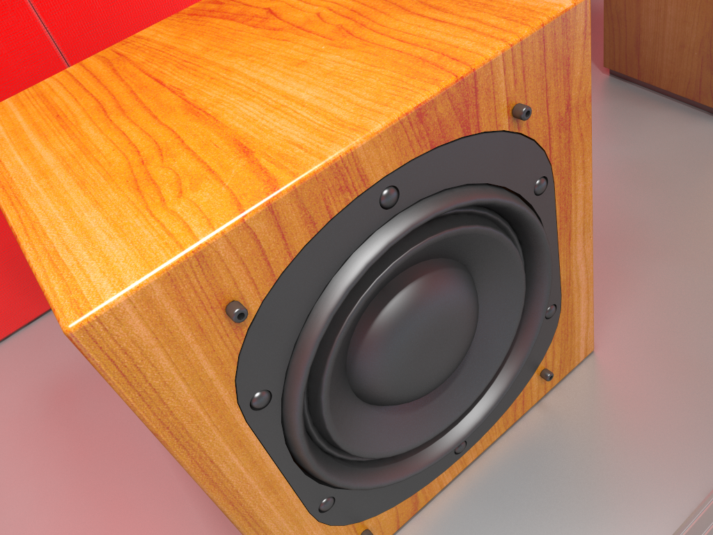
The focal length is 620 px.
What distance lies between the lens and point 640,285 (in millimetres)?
662

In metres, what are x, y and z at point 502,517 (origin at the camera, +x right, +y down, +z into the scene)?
(0.12, 0.21, 0.52)

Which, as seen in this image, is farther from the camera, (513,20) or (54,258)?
(513,20)

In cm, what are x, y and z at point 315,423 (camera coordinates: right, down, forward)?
(-3, 11, 42)

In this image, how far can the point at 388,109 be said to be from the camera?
341 mm

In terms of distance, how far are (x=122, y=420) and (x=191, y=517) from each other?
0.17 m

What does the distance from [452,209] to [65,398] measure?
1.99 feet

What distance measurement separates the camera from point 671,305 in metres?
0.63

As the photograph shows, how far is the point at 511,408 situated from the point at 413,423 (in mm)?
122

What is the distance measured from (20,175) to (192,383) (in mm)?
195

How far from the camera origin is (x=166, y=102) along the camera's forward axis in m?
0.43

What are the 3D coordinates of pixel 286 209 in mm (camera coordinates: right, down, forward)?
(-36, -30, 318)

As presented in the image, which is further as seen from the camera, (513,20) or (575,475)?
(575,475)

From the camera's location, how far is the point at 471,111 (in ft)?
1.20

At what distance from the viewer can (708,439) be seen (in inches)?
20.7

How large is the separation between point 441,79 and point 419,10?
0.36 ft

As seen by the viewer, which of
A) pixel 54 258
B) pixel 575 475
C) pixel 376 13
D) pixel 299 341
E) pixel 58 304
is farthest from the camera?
pixel 575 475

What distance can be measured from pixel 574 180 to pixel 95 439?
0.59 meters

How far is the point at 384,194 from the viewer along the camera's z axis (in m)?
0.35

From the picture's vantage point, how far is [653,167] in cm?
79

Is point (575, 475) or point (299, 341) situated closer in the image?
point (299, 341)

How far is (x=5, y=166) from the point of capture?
0.42m

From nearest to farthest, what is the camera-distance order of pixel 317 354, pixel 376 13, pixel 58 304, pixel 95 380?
pixel 58 304 → pixel 317 354 → pixel 376 13 → pixel 95 380
